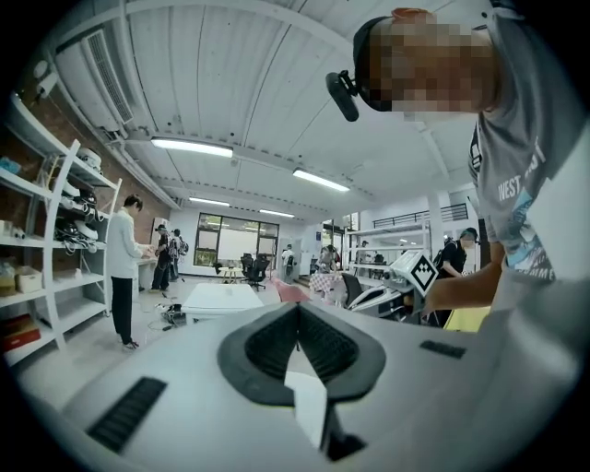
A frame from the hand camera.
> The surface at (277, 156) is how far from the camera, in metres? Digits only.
2.270
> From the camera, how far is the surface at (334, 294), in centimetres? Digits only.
304.1
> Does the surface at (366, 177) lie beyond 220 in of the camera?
nope
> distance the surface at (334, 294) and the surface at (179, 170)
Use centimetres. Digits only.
467.5
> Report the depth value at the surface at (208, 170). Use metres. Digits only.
2.651
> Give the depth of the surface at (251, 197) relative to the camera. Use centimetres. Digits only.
398.5
